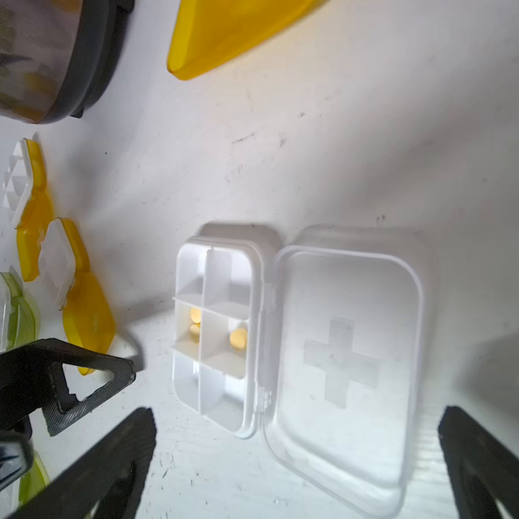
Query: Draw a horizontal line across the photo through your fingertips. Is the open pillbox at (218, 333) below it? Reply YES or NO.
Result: NO.
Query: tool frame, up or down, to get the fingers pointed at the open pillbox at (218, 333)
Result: down
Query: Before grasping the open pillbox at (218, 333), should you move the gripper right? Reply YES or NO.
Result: NO.
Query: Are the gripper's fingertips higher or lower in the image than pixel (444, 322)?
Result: Lower.
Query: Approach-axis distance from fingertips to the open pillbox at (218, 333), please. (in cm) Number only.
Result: 7.2
